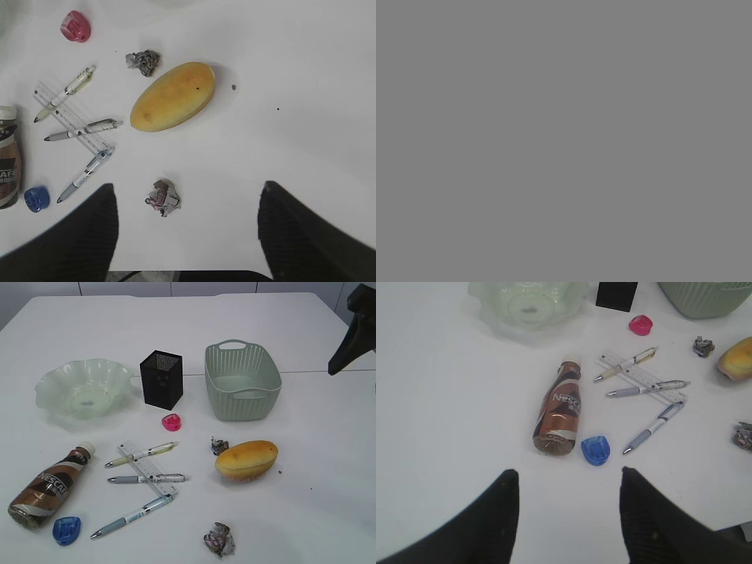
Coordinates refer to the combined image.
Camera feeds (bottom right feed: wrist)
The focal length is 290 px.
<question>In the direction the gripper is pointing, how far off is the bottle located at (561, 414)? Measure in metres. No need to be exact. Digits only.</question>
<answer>0.26</answer>
